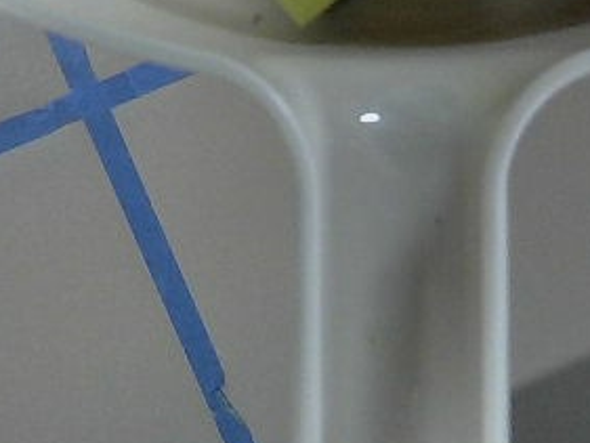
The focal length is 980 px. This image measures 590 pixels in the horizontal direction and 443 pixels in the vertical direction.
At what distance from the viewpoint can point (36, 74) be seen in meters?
0.338

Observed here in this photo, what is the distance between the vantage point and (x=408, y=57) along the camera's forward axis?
0.141 meters

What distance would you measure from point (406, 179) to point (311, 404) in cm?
3.4

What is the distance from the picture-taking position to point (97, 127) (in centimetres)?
33.8

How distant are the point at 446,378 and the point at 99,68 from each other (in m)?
0.233

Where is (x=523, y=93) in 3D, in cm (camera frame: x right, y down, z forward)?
(3.2, -1.8, 13.8)

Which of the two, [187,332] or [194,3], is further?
[187,332]

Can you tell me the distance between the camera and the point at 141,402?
0.339 meters

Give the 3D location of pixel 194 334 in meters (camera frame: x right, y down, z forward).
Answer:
(-0.035, 0.040, 0.340)

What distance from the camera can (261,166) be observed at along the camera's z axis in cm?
34.1

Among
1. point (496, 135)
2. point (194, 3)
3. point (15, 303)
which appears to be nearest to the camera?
point (496, 135)

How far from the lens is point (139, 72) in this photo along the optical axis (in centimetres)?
33.9

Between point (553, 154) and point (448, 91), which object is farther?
point (553, 154)

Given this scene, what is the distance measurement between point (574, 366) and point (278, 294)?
110 millimetres

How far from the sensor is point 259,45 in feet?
0.512

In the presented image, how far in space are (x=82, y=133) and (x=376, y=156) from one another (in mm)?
218

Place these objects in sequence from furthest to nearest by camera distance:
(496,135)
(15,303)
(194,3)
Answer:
1. (15,303)
2. (194,3)
3. (496,135)

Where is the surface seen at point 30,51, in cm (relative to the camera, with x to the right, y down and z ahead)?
(-9.0, -5.8, 33.8)

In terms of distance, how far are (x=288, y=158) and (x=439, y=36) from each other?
154mm

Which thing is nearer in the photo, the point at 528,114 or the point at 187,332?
the point at 528,114

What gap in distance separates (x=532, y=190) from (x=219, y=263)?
0.114m

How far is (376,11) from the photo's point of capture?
192 millimetres

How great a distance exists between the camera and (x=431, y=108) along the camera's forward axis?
0.139 m
